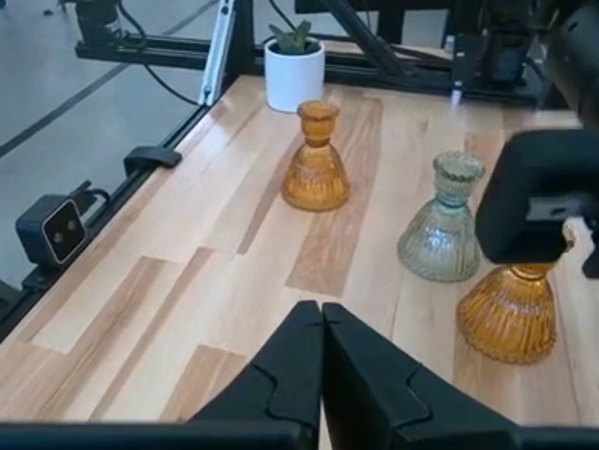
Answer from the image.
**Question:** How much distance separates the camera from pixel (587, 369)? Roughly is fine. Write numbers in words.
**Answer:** Fourteen inches.

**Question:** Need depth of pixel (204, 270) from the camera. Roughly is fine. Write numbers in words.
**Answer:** Sixteen inches.

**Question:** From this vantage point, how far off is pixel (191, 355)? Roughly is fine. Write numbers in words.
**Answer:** Fourteen inches.

